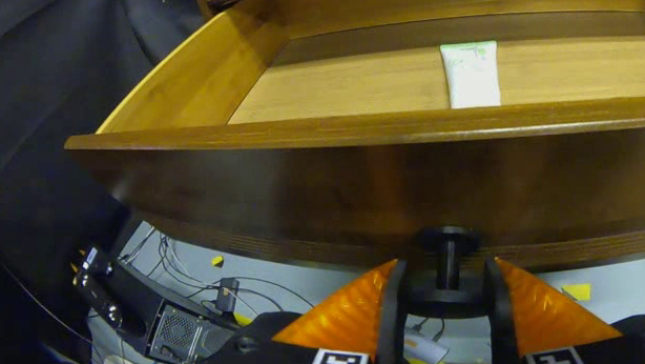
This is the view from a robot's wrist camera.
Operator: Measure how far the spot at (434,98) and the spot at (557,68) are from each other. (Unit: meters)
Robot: 0.117 metres.
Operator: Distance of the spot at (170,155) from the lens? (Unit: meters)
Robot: 0.155 metres.
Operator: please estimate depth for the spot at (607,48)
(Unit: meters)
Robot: 0.218 metres.
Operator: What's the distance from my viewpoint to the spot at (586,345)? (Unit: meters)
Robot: 0.058 metres.
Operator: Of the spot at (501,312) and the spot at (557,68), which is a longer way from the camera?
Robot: The spot at (557,68).
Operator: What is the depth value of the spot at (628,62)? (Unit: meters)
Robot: 0.197 metres.
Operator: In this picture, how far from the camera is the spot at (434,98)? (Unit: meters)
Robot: 0.266 metres.
